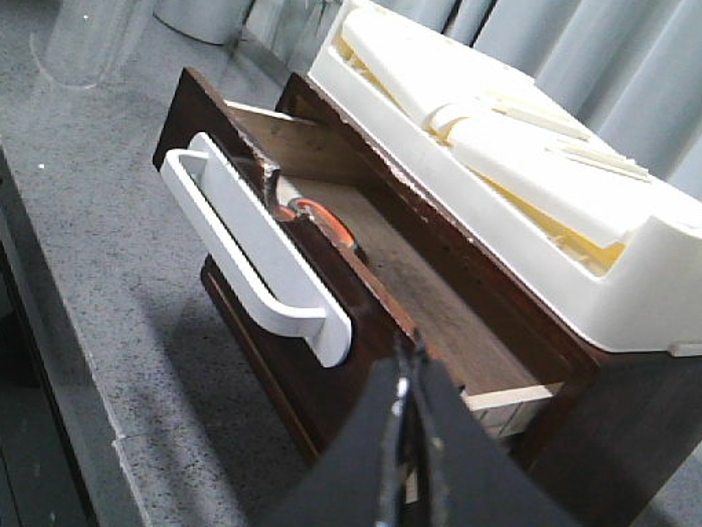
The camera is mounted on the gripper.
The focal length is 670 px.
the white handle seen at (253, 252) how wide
0.040 metres

